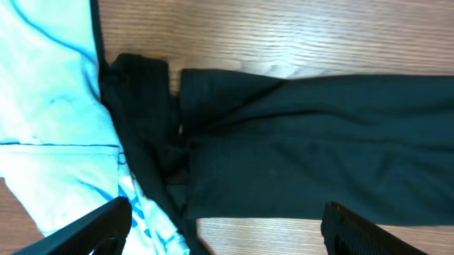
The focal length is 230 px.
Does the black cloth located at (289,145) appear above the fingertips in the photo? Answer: yes
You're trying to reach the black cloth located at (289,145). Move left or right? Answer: right
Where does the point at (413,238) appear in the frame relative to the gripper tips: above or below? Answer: below
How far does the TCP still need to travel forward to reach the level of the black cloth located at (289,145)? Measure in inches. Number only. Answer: 7.1
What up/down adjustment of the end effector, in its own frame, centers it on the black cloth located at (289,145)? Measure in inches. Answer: down 2.9
